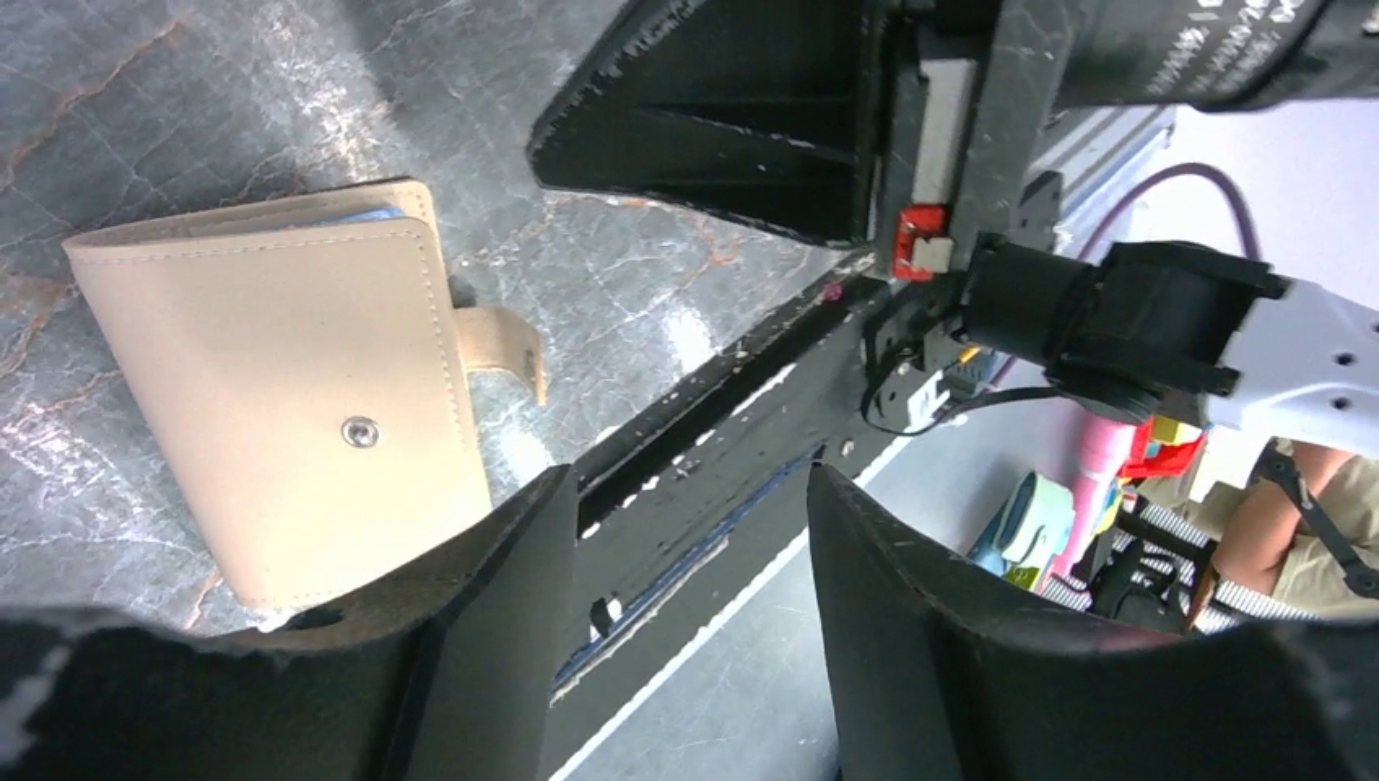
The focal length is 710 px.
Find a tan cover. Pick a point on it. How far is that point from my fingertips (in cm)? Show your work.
Where the fingertips would meet: pixel (691, 481), depth ≈ 14.9 cm
Tan cover: pixel (275, 318), depth ≈ 15.7 cm
Ahead = object depth - fingertip depth = 15.7 - 14.9 = 0.8 cm
Right of the fingertips ≈ -9.3 cm
Down from the fingertips ≈ -3.5 cm
Distance = √(ahead² + right² + down²) = √(0.8² + (-9.3)² + (-3.5)²) = 10.0 cm
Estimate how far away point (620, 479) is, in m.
0.302
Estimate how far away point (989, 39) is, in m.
0.101
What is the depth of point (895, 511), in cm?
48.7
